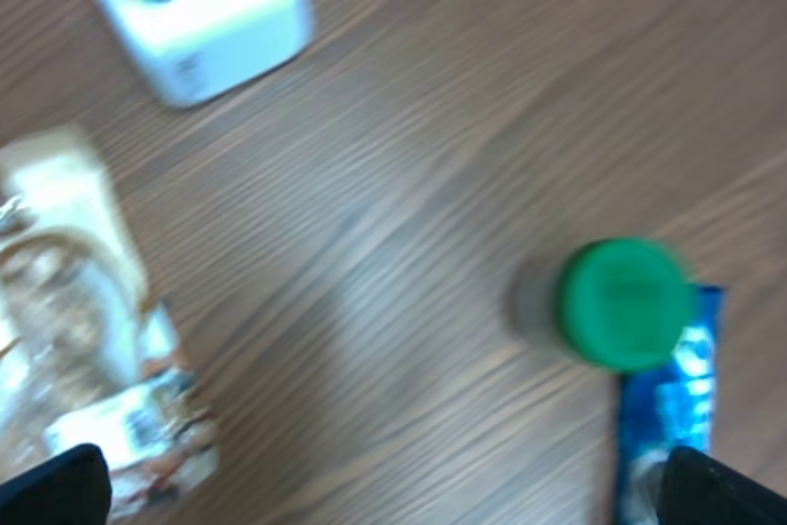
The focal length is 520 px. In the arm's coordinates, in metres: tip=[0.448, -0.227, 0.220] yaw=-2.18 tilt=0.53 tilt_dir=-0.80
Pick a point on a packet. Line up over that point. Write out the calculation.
Packet: pixel (668, 394)
Going straight down, the gripper lands at: (333, 366)
Error right in the image ≈ 0.194 m
Error up in the image ≈ -0.012 m
Image right, in the arm's axes = (cos(yaw), sin(yaw)) = (cos(-2.18), sin(-2.18)) = (-0.572, -0.820)
Image up, in the arm's axes = (-sin(yaw), cos(yaw)) = (0.820, -0.572)
Move = error right × image right + error up × image up = 0.194 × (-0.572, -0.820) + (-0.012) × (0.820, -0.572) = (-0.121, -0.152) m
Goal = tip + move = (0.448, -0.227) + (-0.121, -0.152) = (0.327, -0.379) m
Length of the move = √((-0.121)² + (-0.152)²) = 0.194 m
Lined up to begin with (within 0.02 m)? 0.194 ≥ 0.02, so no
